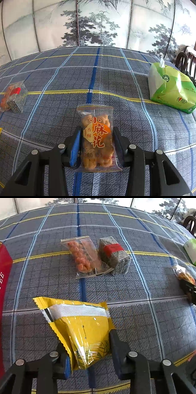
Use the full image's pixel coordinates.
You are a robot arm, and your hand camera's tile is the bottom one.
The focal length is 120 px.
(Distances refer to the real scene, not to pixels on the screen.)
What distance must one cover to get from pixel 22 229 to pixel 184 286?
1.411 feet

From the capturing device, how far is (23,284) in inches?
6.21

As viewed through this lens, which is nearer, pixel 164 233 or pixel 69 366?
pixel 69 366

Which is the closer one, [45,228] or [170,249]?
[45,228]

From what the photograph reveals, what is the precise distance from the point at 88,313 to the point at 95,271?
8.4cm

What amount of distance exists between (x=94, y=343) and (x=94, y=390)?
70mm

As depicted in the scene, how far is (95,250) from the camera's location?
179mm

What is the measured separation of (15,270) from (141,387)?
234 millimetres

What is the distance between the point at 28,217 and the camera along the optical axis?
0.931ft

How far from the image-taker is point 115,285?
0.175 m

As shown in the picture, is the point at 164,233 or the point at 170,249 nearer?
the point at 170,249

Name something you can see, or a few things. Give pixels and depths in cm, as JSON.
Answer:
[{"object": "yellow snack packet", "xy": [80, 329], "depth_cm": 8.8}, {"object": "red label", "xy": [113, 249], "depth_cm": 16.6}]

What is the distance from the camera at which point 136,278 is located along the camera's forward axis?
18.8 centimetres

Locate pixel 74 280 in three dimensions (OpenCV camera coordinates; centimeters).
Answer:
(-3.5, -2.3, 17.0)

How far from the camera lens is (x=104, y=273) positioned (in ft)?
0.551

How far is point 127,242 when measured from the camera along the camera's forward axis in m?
0.240

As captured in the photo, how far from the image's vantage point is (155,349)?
134 mm

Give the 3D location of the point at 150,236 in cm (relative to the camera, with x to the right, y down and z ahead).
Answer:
(15.1, -17.1, 27.7)
